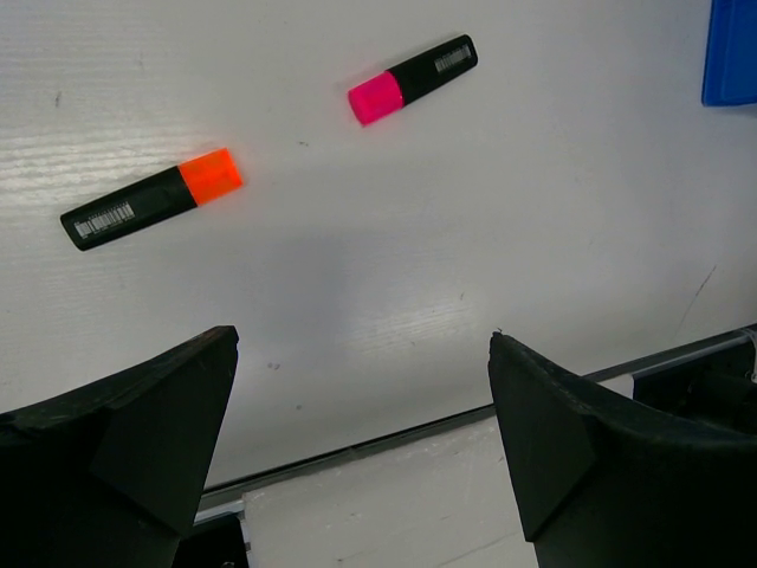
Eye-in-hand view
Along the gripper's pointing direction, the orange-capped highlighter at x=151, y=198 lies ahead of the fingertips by 13 centimetres.
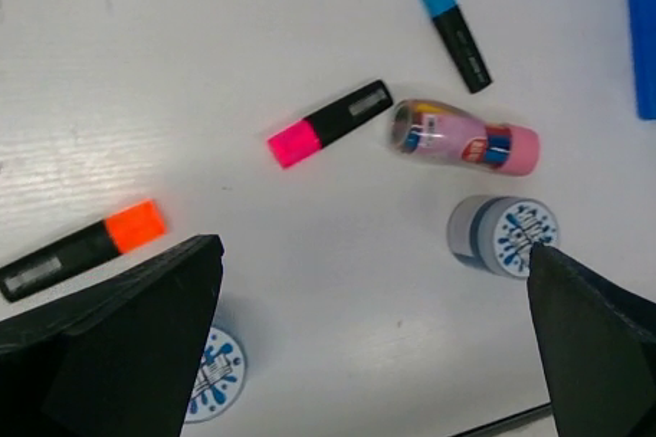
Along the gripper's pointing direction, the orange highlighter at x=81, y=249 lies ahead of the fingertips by 12 centimetres.
